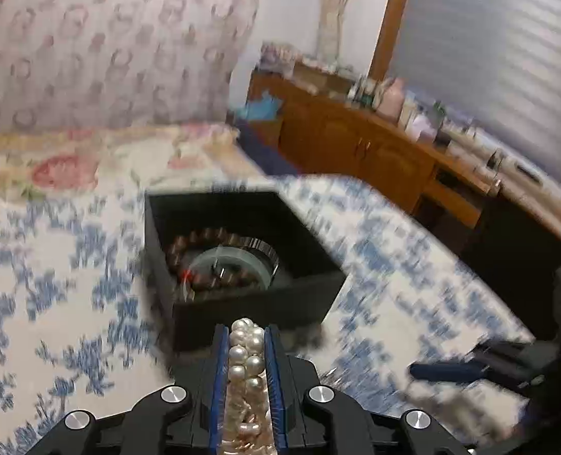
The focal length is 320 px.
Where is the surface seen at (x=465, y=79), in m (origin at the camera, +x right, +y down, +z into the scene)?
(1.087, -0.875, 1.456)

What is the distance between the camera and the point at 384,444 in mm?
62

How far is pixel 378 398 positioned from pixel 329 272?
0.106 m

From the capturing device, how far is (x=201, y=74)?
194.1cm

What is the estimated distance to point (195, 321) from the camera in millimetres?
181

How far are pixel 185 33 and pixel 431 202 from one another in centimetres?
177.2

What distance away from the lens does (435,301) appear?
1.066 feet

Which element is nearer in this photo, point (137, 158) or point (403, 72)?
point (137, 158)

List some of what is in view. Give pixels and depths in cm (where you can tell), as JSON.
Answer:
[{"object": "black box", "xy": [248, 307], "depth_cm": 19.5}, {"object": "brown bead bracelet", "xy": [197, 241]}, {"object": "white pearl necklace", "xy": [246, 368]}, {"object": "pale bangle", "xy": [234, 256]}, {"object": "wooden dresser", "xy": [376, 149], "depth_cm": 150.7}]

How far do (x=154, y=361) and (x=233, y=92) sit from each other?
2.308m

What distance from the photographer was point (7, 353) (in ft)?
0.471

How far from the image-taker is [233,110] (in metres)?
2.049

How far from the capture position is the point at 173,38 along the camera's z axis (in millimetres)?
1688

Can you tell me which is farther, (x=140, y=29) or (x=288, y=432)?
(x=140, y=29)

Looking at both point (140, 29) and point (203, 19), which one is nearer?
point (140, 29)

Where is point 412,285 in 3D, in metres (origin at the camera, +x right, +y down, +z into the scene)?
(0.155, 0.064, 0.338)

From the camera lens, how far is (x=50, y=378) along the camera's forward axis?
0.477ft

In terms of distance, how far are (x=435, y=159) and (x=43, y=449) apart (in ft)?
4.861
